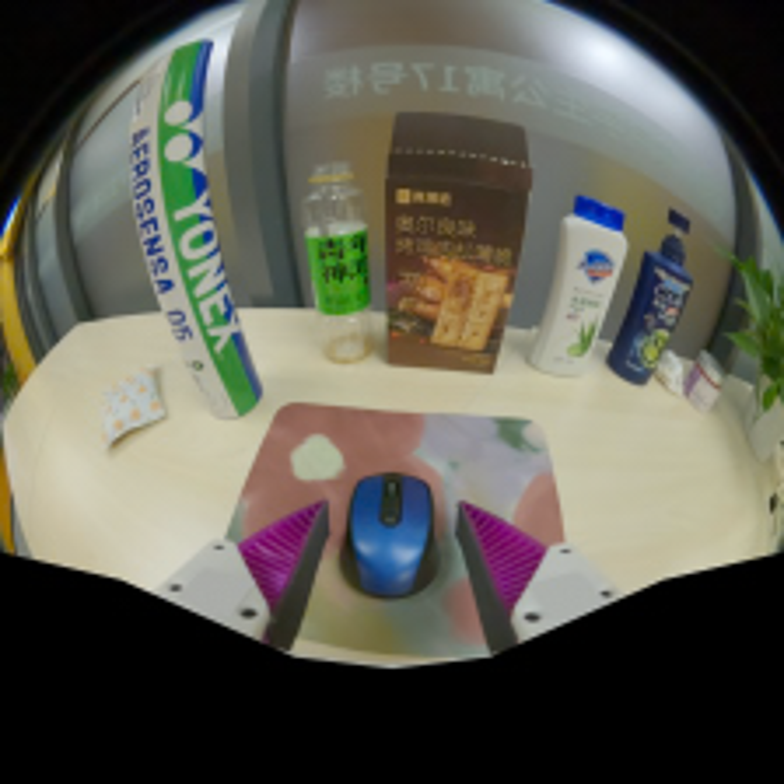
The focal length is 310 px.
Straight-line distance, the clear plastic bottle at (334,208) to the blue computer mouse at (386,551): 10 inches.
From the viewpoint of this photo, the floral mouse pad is 10 inches away.
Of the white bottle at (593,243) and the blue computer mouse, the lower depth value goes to the blue computer mouse.
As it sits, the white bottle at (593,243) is 8 inches tall.
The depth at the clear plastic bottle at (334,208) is 9 inches.
